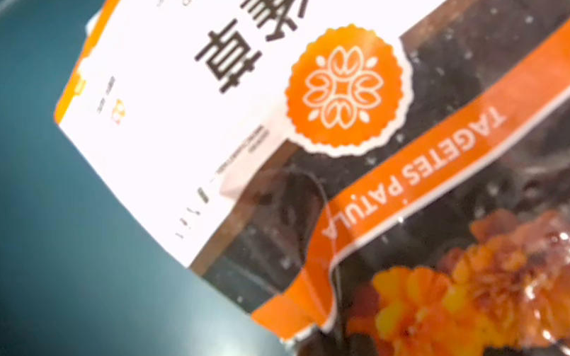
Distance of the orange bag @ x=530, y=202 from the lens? around 84 mm
